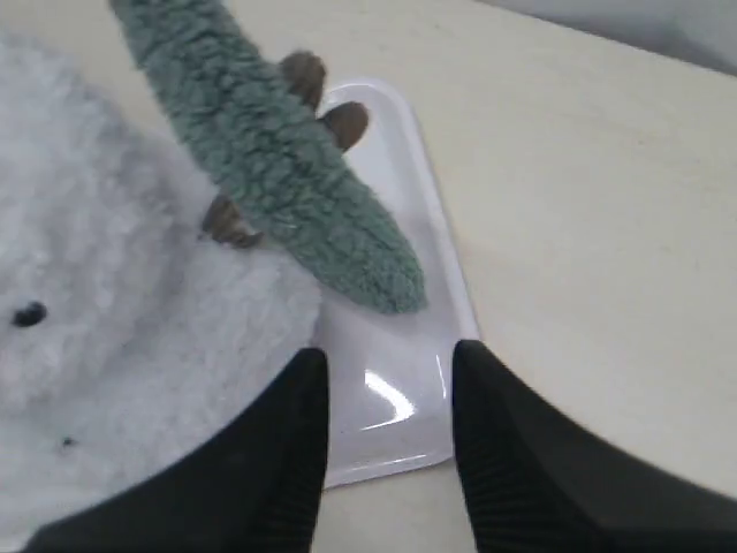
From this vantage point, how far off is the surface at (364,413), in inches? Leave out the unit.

10.0

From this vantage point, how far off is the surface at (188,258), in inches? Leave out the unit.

7.3

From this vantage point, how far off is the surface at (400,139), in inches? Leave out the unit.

11.8

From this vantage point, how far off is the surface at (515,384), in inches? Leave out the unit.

3.8

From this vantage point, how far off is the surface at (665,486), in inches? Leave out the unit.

2.5

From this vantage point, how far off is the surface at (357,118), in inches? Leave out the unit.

7.1

